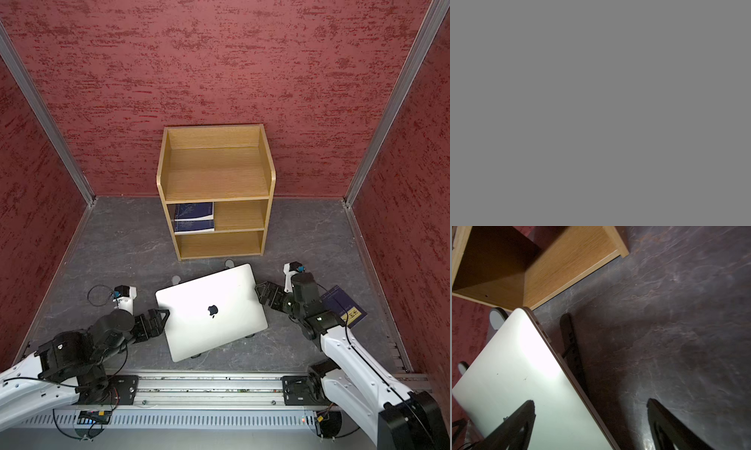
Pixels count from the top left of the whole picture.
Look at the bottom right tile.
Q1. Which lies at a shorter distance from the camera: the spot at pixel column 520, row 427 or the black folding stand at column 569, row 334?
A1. It looks like the spot at pixel column 520, row 427 is nearer.

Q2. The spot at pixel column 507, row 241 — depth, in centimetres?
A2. Looks like 32.4 centimetres.

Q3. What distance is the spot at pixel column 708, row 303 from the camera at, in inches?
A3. I'd estimate 5.8 inches.

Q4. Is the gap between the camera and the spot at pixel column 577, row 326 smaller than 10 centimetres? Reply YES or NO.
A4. NO

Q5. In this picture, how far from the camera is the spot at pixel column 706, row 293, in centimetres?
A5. Approximately 14.9 centimetres.

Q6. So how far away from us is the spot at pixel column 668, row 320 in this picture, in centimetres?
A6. The spot at pixel column 668, row 320 sits about 16.4 centimetres away.

